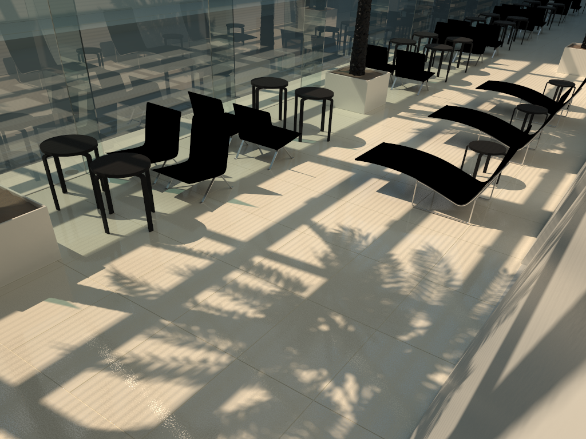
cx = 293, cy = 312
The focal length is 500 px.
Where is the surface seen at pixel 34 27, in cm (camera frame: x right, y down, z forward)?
(-314, -345, 605)

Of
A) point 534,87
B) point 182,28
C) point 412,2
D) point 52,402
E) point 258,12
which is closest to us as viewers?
point 52,402

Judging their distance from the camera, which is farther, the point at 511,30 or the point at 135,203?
the point at 511,30

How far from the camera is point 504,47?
16.8m

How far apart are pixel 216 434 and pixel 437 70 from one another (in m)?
13.3

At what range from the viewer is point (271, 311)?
5.03 metres

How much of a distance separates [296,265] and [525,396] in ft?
16.1

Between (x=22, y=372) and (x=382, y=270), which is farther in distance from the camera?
(x=382, y=270)

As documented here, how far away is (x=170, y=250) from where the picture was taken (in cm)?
585

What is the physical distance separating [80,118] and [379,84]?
6.24 metres

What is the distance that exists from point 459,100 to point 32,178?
9236 millimetres

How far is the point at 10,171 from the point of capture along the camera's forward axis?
648 cm

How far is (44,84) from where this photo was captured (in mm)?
6409

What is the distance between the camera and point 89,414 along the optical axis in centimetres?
391

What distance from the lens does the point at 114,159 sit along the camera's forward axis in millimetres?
5935

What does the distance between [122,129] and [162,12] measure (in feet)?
5.91

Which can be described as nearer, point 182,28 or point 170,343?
point 170,343

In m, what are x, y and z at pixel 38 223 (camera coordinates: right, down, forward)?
(-2.66, -0.92, 5.21)

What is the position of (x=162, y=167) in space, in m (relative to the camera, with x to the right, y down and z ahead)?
(-1.90, -2.11, 7.25)

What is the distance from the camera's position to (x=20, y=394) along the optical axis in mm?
4036

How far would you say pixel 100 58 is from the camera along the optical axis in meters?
6.90

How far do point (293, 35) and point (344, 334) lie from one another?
7946 mm

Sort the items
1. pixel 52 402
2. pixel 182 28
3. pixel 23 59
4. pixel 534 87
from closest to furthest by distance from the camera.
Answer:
pixel 52 402, pixel 23 59, pixel 182 28, pixel 534 87
